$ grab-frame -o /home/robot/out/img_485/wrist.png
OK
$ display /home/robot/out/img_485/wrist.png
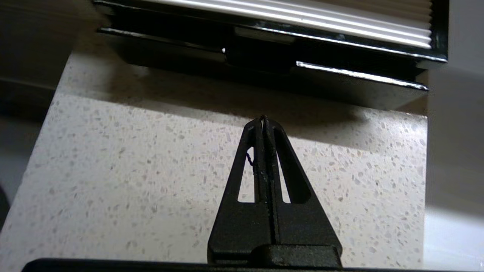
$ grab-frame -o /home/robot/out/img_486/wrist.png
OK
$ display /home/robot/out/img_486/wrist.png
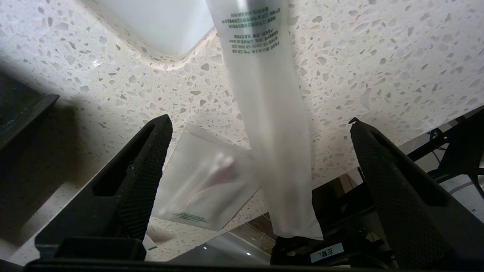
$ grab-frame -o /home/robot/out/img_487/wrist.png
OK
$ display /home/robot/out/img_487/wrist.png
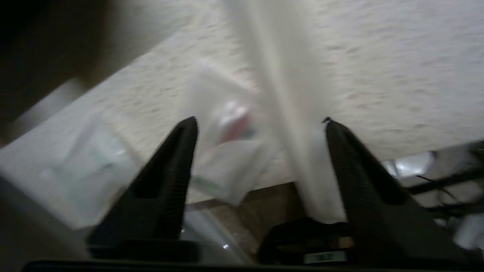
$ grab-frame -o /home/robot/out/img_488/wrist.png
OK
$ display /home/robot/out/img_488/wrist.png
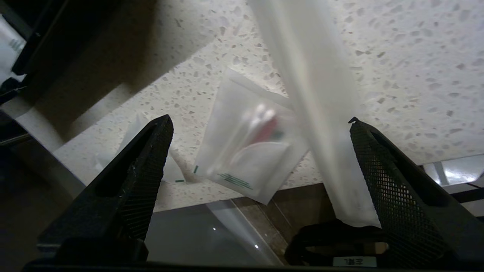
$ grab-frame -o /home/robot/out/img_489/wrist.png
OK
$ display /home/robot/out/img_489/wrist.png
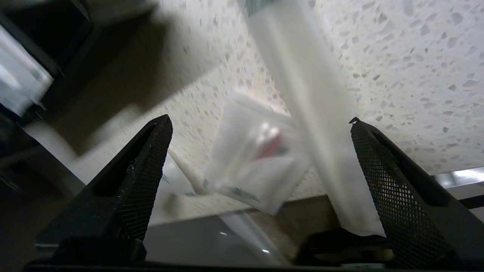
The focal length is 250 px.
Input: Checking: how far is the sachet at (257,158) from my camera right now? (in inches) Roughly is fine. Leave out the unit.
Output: 7
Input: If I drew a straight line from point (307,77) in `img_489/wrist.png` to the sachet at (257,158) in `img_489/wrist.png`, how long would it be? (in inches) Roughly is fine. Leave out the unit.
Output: 3
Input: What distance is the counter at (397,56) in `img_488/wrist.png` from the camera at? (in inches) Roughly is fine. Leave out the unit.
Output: 5
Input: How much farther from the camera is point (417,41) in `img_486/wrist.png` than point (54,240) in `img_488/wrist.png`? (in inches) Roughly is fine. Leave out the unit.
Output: 2
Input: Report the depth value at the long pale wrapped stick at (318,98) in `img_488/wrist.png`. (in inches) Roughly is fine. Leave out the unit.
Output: 5
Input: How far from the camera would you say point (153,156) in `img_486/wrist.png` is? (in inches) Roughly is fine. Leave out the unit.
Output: 4
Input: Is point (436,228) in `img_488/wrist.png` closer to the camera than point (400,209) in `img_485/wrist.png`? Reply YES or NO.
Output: YES
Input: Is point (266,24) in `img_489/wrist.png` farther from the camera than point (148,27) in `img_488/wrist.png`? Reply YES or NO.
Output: NO
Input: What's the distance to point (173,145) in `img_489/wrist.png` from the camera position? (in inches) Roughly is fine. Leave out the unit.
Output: 9
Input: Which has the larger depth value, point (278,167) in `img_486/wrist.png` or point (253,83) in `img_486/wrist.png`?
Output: point (278,167) in `img_486/wrist.png`
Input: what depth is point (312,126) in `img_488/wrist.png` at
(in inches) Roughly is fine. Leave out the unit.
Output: 6
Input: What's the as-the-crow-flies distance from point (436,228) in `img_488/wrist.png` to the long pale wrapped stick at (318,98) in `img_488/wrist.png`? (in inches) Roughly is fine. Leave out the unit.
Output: 3
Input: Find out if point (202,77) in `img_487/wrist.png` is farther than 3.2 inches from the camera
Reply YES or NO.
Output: YES
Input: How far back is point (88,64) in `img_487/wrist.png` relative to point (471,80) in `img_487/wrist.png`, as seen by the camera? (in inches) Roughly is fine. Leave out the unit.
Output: 2
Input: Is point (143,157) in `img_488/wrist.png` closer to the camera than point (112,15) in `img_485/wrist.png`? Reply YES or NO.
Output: YES
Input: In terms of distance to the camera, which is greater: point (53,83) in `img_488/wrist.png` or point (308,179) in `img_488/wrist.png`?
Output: point (53,83) in `img_488/wrist.png`
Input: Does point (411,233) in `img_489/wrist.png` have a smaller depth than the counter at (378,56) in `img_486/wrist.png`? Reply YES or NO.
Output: YES
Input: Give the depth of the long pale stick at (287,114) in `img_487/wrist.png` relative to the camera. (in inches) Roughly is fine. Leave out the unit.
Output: 6
